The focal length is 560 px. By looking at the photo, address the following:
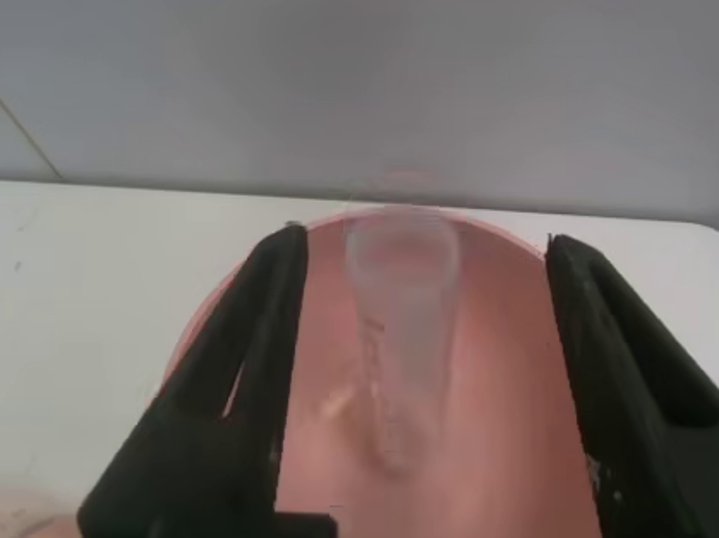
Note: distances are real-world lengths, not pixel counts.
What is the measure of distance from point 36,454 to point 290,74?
20.2cm

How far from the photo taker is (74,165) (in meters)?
0.327

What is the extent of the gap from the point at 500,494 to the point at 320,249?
11.6 cm

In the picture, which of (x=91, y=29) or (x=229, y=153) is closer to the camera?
(x=91, y=29)

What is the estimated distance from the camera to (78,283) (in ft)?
0.972

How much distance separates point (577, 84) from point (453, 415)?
14.8cm

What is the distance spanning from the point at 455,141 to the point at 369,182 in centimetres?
5.5

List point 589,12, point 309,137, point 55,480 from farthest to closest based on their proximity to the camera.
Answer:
1. point 309,137
2. point 55,480
3. point 589,12

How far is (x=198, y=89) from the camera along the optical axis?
0.263 metres

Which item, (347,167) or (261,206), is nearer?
(347,167)

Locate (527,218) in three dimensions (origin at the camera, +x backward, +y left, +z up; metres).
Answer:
(-0.301, -0.092, 0.028)

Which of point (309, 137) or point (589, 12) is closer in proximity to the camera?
point (589, 12)

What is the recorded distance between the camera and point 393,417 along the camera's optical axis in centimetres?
22.2

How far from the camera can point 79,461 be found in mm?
245

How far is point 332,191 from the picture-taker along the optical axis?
312mm

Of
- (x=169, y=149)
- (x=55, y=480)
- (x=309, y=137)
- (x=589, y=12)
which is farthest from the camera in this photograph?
(x=169, y=149)

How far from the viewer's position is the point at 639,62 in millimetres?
218

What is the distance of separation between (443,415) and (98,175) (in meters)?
0.243

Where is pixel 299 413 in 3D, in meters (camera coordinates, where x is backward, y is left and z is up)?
(-0.224, 0.024, -0.058)

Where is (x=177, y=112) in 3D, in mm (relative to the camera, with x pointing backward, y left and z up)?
(-277, 89, 77)

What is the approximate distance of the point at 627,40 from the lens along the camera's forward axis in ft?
0.693

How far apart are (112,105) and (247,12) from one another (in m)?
0.098

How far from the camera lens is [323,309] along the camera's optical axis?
0.738 ft
